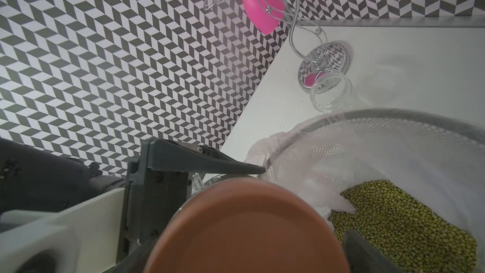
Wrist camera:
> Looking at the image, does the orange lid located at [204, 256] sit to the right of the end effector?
no
